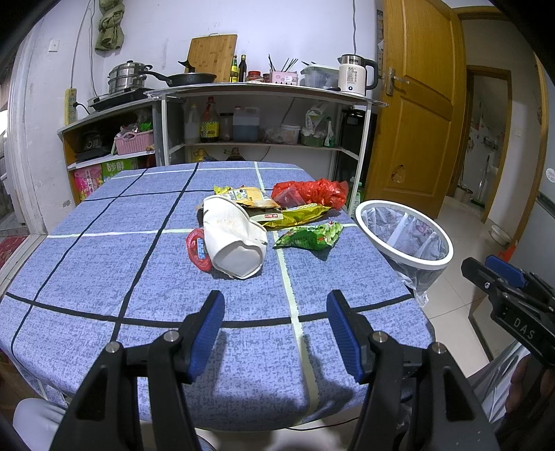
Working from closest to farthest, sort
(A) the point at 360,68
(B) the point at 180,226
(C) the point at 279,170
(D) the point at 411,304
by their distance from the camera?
(D) the point at 411,304
(B) the point at 180,226
(C) the point at 279,170
(A) the point at 360,68

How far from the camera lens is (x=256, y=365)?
0.14 metres

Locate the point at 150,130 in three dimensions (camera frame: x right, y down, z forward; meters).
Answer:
(-0.585, -0.506, 0.784)

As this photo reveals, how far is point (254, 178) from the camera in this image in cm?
48.4

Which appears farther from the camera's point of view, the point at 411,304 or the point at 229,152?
the point at 229,152

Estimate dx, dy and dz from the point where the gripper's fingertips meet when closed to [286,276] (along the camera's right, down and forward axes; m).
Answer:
(0.012, 0.006, 0.094)

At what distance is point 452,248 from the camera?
1.091 feet

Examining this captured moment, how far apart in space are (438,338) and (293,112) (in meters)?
1.45

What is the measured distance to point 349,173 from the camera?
1.23 m

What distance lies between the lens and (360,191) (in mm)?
1141

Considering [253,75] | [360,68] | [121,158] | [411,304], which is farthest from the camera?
[253,75]

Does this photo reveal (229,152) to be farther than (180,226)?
Yes

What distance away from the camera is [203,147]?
1.20m

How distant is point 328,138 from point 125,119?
118.5 centimetres

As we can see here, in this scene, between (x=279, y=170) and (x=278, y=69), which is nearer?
(x=279, y=170)

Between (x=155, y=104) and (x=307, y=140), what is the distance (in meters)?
0.87

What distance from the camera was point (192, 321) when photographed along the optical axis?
86mm

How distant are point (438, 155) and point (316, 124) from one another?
2.946ft

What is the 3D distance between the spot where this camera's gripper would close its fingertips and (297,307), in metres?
0.07

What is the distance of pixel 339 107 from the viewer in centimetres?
117.9

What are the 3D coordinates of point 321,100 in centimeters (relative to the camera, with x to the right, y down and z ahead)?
(26.4, -77.5, 100.2)

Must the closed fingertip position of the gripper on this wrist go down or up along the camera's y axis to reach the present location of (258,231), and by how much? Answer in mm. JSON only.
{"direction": "up", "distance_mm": 43}

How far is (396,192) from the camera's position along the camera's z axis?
1205 millimetres

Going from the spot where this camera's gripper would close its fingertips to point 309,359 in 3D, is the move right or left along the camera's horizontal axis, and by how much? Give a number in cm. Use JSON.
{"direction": "right", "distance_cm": 2.7}

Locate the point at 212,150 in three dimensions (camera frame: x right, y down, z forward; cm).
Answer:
(-39.0, -54.9, 122.2)

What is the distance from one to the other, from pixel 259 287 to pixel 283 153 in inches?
51.76

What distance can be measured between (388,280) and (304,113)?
1322 millimetres
